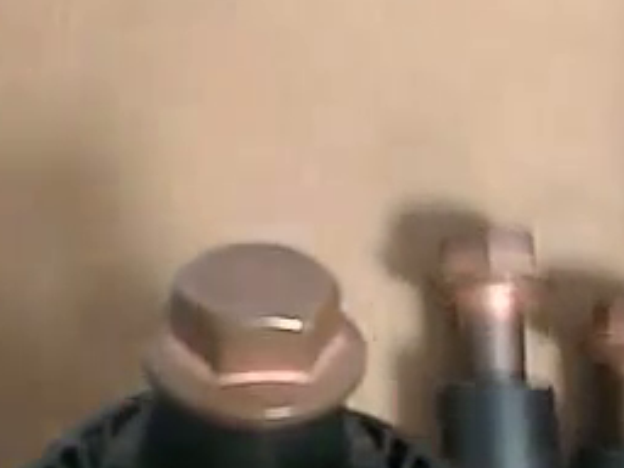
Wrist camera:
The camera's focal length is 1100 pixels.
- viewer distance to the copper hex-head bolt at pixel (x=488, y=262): 17.0 centimetres
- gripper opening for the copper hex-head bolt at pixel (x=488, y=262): 1.3 centimetres
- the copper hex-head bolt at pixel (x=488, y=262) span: 2.4 centimetres
